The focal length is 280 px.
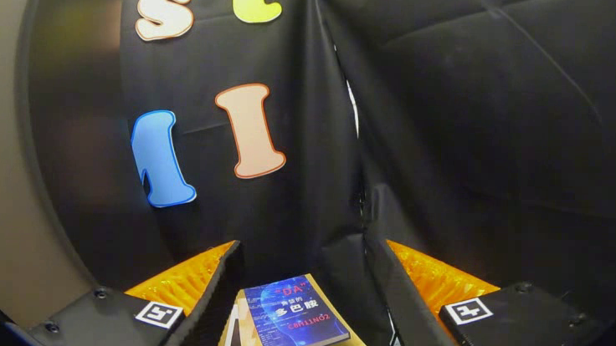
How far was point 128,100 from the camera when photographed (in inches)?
23.91

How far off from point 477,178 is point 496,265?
0.24 m

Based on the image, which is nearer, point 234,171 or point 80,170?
point 80,170

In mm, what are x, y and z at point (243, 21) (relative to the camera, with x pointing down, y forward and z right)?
(-542, 709, -213)

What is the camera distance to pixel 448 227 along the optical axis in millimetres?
567

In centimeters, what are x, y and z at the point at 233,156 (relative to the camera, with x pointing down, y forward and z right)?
(-5.1, 77.4, -22.0)

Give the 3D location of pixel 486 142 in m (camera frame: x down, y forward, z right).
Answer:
(-0.048, 0.398, 0.317)

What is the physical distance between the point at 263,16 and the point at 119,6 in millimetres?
496

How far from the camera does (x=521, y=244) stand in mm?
383

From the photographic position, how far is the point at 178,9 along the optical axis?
0.61 meters

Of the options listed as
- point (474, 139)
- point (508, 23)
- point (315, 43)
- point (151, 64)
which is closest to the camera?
point (508, 23)

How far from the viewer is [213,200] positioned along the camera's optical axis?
772 millimetres

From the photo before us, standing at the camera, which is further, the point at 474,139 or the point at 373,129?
the point at 373,129

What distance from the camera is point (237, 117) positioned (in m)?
0.75

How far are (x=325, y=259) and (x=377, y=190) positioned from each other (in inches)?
13.89

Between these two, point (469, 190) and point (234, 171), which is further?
point (234, 171)

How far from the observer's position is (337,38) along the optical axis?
2.338ft

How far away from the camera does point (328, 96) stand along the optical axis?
0.79 meters

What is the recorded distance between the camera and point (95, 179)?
1.020ft

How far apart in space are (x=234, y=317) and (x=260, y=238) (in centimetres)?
33.5

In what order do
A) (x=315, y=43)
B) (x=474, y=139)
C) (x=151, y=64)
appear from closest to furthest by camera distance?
1. (x=474, y=139)
2. (x=151, y=64)
3. (x=315, y=43)

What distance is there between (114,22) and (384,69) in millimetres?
630

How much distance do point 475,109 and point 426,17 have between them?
227 millimetres
